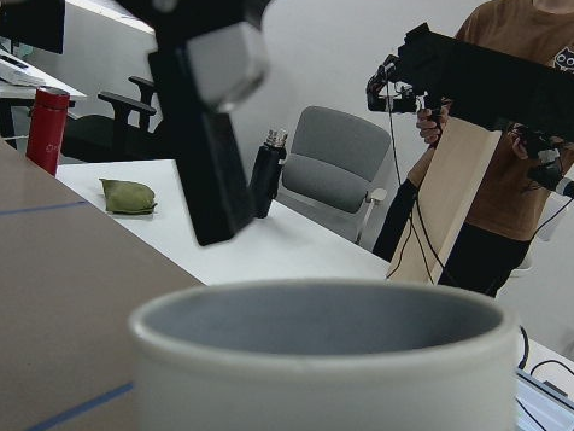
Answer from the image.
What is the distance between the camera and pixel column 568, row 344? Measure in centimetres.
It's about 235 centimetres away.
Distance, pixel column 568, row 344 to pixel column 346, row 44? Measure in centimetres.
Around 165 centimetres.
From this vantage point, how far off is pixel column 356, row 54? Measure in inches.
Its depth is about 105 inches.
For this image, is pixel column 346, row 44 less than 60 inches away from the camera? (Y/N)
N
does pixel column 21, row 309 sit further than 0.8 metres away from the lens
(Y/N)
N
